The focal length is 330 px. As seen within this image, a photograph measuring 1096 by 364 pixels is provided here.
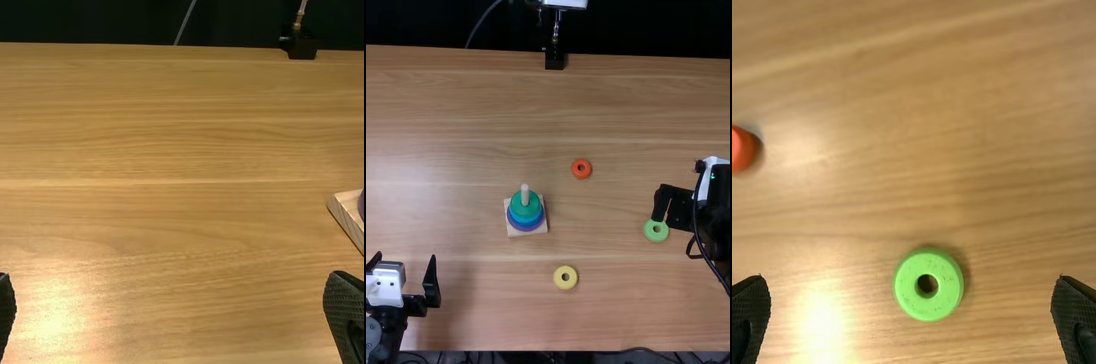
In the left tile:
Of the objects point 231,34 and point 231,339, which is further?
point 231,34

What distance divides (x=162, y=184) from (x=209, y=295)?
0.384 feet

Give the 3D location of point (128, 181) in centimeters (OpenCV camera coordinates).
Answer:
(-5.1, -0.1, 31.2)

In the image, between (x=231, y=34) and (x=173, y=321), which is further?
(x=231, y=34)

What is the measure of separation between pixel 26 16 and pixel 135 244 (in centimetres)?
46.6

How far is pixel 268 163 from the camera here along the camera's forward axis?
1.144ft

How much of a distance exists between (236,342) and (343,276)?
153mm

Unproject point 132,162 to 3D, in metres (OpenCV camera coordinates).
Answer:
(-0.051, -0.020, 0.332)

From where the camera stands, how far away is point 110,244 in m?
0.26

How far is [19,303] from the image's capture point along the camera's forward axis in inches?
8.43

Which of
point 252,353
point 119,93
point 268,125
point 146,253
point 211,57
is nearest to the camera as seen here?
point 252,353

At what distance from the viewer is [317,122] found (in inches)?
16.41

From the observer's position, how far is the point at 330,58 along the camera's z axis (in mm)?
585

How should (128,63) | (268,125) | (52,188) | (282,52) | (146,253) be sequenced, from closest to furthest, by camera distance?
(146,253) < (52,188) < (268,125) < (128,63) < (282,52)

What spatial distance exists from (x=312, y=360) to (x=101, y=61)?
1.549 ft

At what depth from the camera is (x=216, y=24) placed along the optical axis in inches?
22.30

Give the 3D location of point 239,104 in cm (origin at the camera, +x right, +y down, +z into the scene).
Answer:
(7.6, -10.2, 43.8)

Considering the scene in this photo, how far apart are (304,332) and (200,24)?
50.7 cm

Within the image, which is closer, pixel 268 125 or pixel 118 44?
pixel 268 125

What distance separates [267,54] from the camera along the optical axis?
1.899ft

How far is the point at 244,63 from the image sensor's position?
54.0 centimetres

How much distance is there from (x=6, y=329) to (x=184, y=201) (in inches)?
8.87

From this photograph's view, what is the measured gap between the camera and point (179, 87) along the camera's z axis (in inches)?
18.12
